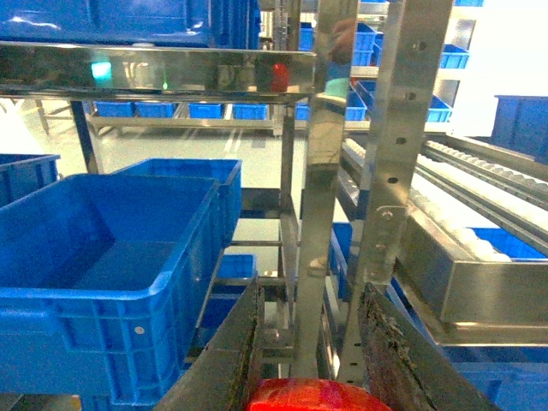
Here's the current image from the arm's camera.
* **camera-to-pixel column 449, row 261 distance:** 33.6 cm
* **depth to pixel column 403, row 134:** 38.3 cm
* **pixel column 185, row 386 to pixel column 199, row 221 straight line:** 48.6 cm
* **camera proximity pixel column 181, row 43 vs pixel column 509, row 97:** pixel column 181, row 43
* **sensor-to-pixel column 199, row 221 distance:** 53.7 cm
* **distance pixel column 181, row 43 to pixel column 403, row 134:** 26.6 cm
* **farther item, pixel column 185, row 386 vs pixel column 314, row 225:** pixel column 314, row 225
